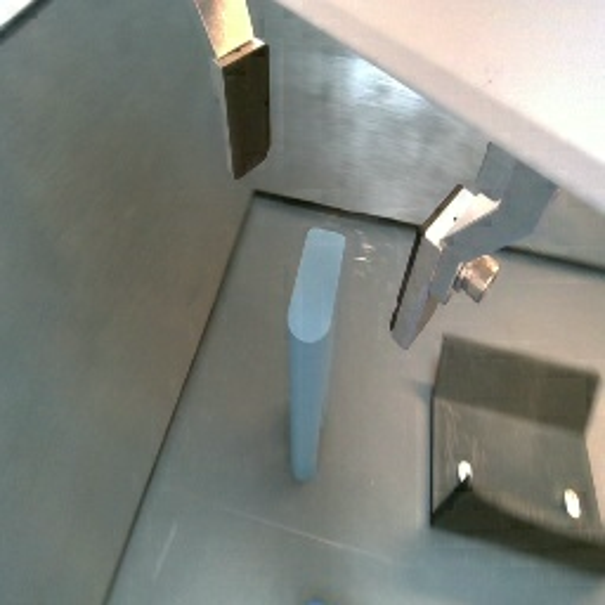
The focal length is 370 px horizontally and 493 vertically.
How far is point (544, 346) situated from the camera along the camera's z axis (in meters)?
0.337

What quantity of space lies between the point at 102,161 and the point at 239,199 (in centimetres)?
14.3

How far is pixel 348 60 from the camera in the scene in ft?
1.277

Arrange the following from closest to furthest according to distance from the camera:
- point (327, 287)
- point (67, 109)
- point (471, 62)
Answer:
point (471, 62) < point (327, 287) < point (67, 109)

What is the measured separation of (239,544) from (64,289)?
183 mm

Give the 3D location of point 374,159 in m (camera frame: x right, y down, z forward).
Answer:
(0.084, -0.116, 0.394)

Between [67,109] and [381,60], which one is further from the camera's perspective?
[67,109]

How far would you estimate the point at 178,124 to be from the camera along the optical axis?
356 millimetres

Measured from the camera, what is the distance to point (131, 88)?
324mm

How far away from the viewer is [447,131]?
0.378 meters

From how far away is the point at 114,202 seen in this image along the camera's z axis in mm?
294

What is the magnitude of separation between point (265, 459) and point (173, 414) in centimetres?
8.3

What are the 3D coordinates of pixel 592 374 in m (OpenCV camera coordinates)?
(0.229, 0.040, 0.283)

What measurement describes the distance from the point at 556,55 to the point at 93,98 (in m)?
0.327

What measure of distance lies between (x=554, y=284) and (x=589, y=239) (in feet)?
0.165

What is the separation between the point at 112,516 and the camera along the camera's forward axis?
253mm

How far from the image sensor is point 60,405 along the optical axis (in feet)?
0.793

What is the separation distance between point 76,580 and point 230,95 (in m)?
0.243

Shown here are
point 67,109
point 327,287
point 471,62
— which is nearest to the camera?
point 471,62

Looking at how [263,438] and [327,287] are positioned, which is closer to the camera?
[327,287]

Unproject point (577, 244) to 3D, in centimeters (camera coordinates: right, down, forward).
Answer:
(28.7, -4.6, 37.2)

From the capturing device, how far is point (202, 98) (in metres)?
0.385

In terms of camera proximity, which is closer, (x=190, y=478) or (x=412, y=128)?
(x=190, y=478)
